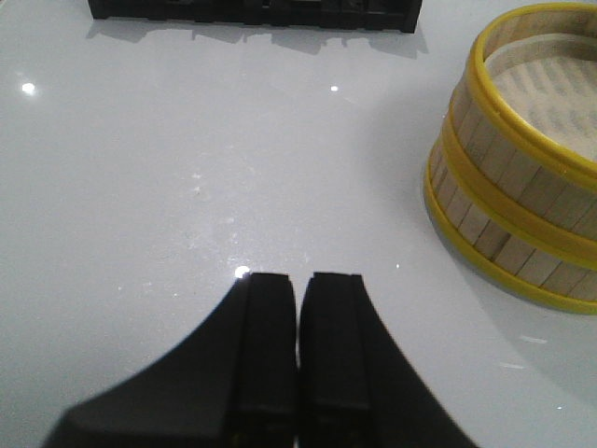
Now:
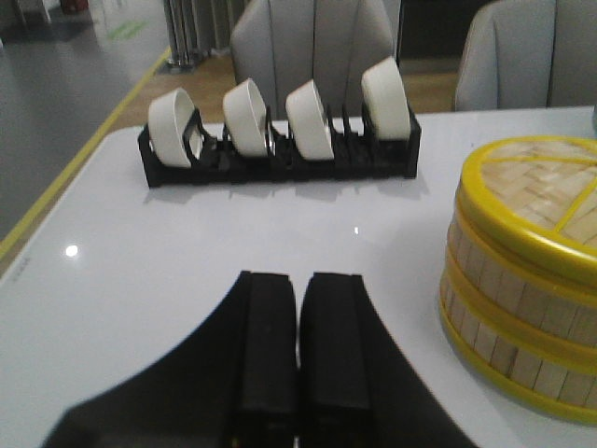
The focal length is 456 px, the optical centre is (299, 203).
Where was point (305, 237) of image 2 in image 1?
[281, 94]
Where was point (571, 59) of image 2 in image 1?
out of view
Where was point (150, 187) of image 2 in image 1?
[95, 18]
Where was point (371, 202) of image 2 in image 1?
[360, 57]
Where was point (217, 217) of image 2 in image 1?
[178, 61]
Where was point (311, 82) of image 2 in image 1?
out of view
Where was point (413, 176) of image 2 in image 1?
[411, 31]
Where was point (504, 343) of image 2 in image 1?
[496, 227]
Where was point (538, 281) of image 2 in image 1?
[556, 165]
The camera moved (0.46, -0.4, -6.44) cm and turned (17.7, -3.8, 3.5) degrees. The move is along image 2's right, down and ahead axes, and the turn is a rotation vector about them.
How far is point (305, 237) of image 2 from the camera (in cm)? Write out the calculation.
Same point in image 1: (281, 94)
Lens distortion: small
Without the rotation = (281, 94) rotated by (-17.7, 3.8, -3.5) degrees = (309, 237)
Disparity in x = 309 − 305 = 4 px, too small to triangulate
Estimated depth ≈ 57.5 cm
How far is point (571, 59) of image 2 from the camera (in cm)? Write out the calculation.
Same point in image 1: out of view, so can't triangulate
Estimated depth ≈ 99.2 cm
